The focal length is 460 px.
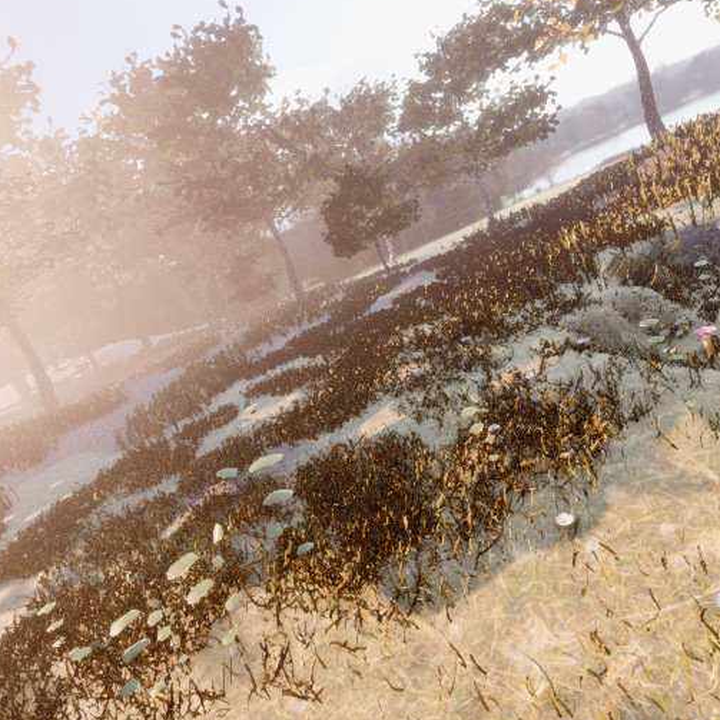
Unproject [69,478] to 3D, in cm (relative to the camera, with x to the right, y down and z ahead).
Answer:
(-1325, 534, 2049)

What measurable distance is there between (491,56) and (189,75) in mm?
26068

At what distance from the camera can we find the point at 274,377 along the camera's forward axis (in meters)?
21.7

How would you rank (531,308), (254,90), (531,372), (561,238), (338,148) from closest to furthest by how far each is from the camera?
(531,372) → (531,308) → (561,238) → (254,90) → (338,148)

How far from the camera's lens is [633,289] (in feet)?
42.8

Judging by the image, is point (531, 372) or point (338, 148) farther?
point (338, 148)

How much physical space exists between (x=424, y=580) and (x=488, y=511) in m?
1.44

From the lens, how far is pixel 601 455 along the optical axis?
23.8 ft

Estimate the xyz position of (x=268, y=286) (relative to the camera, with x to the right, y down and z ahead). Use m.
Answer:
(-10.56, -8.45, 51.06)

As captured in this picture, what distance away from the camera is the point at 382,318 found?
2290cm

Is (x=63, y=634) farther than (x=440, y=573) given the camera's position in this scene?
Yes

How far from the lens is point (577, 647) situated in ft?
16.4

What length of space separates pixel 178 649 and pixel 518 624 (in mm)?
4915

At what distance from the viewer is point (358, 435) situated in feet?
35.9

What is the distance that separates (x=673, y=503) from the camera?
599 cm

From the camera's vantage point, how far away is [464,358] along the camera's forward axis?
1346cm

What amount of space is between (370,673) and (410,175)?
2031 inches

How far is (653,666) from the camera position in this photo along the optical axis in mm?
4630

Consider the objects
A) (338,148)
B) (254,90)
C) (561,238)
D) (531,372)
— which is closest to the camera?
(531,372)

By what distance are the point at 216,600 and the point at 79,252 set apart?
49.8 metres

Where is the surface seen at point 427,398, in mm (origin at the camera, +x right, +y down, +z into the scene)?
(1624, 907, 11599)

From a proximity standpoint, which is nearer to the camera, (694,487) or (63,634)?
(694,487)

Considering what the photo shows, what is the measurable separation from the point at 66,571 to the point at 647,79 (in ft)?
170
